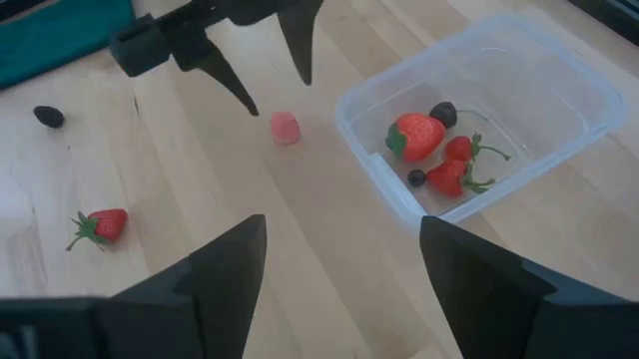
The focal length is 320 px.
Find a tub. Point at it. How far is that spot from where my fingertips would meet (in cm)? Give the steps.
Where the fingertips would meet: pixel (350, 234), depth ≈ 10.9 cm
Tub: pixel (519, 90), depth ≈ 28.4 cm
Forward = object depth - fingertip depth = 28.4 - 10.9 = 17.5 cm
Right of the fingertips ≈ 16.8 cm
Down from the fingertips ≈ -9.8 cm
Straight-line distance = sqrt(forward^2 + right^2 + down^2) = sqrt(17.5^2 + 16.8^2 + (-9.8)^2) = 26.2 cm
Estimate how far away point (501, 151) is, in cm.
30.1
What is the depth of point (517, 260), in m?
0.073
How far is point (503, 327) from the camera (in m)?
0.067
